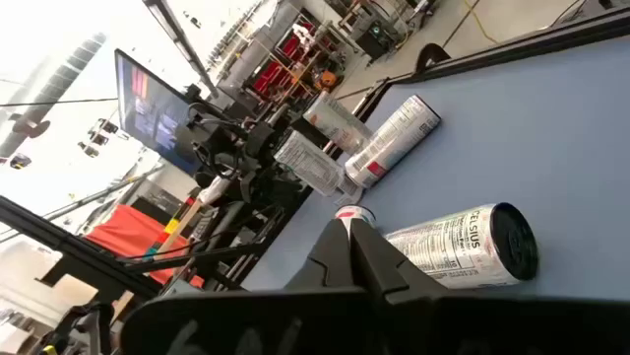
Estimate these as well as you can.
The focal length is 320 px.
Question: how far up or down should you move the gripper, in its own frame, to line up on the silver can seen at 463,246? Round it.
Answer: down by 6 cm

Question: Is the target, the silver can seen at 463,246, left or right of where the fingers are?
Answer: right

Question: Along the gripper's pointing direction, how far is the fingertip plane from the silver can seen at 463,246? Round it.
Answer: 9 cm

